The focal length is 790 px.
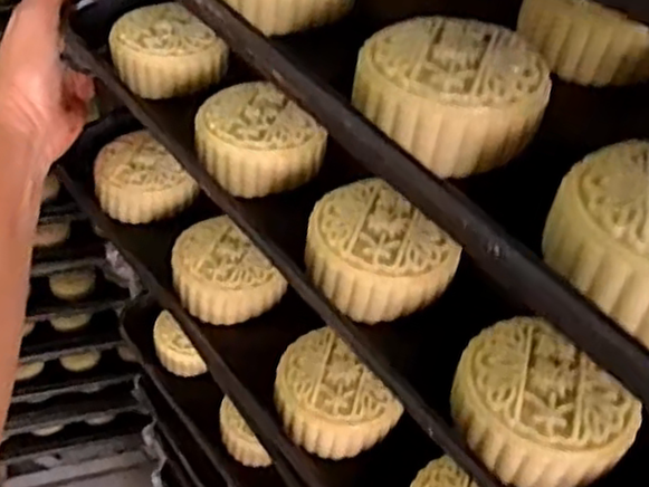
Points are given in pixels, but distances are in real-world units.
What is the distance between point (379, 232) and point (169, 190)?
0.199m

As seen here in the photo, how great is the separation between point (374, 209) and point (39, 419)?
1.186 m

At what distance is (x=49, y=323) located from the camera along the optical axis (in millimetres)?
1225

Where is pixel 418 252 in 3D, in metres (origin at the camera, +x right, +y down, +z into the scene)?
(0.040, 0.004, 0.341)

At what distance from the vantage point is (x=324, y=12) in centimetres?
33.2

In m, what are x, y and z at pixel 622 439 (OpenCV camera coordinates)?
(0.106, 0.070, 0.287)

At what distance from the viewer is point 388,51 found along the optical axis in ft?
0.909

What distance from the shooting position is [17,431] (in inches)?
53.37

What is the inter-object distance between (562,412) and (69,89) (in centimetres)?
37.9

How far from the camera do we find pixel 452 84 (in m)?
0.264

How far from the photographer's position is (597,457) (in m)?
0.284

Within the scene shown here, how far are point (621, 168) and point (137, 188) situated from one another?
32.7 centimetres

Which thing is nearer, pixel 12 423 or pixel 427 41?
pixel 427 41

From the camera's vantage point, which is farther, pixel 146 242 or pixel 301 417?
pixel 146 242

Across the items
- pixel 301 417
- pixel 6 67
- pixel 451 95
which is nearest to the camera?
pixel 451 95

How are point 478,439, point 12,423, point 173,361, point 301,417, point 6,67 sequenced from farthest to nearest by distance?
point 12,423 > point 173,361 > point 6,67 > point 301,417 > point 478,439

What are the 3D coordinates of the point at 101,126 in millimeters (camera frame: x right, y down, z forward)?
(-147, -77, 518)

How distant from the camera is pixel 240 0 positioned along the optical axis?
0.322m

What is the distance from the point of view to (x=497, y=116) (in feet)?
0.859

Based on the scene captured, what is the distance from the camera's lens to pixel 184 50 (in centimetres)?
44.4

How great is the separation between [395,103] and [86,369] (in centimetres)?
116.8

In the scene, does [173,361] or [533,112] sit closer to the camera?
[533,112]

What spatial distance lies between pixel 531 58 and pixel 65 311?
1.072m
